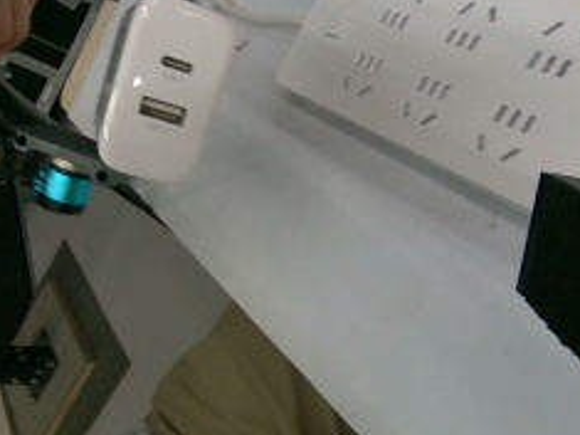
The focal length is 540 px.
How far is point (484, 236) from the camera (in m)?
0.244
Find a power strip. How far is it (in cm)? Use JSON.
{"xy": [517, 80], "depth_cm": 22.4}
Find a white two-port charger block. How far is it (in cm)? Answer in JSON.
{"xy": [174, 50], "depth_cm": 14.1}
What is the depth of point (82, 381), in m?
1.360
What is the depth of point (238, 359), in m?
0.462
